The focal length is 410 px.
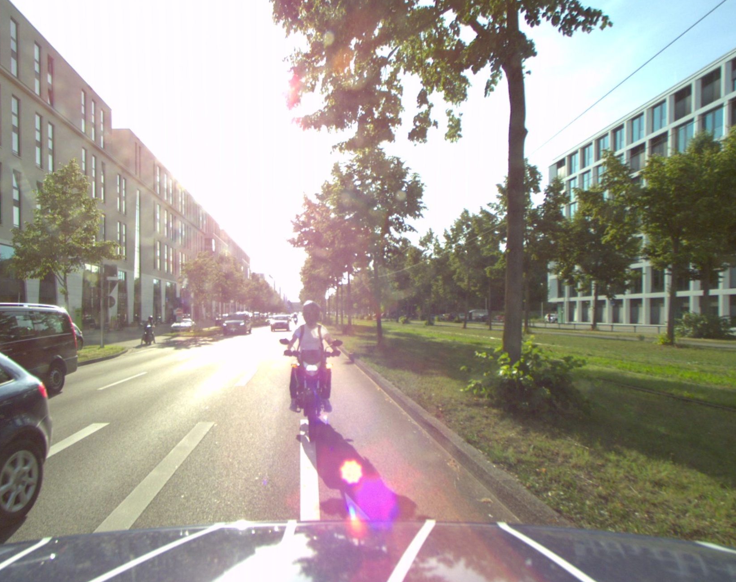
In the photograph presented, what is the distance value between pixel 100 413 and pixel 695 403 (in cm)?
1013

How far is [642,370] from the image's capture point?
11375mm

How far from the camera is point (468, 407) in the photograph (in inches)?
251

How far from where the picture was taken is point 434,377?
9.39 meters

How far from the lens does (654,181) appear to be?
1839 centimetres

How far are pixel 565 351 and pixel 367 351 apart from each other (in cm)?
740

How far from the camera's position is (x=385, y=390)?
7950 millimetres

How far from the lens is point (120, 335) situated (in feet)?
102

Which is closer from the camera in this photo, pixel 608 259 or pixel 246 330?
pixel 246 330

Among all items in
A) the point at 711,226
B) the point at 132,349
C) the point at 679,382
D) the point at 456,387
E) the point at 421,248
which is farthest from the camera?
the point at 421,248

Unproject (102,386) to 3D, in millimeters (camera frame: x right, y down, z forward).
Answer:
(-6532, 2328, 8914)

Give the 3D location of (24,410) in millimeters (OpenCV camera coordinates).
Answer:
(-2779, 962, 2807)

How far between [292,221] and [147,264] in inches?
1494

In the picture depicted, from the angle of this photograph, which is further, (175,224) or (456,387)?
(175,224)

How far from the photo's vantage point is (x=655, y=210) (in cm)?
1845

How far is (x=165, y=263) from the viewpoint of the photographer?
60.3 metres

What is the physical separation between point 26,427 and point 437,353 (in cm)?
1341

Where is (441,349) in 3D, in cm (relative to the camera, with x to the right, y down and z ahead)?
(275, 237, 1720)

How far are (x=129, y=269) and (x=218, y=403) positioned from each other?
159ft

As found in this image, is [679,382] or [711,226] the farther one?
[711,226]

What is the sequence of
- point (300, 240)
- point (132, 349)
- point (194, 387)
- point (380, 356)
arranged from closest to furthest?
point (194, 387) < point (380, 356) < point (132, 349) < point (300, 240)

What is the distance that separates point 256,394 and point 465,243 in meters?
31.4

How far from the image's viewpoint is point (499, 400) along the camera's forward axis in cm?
578
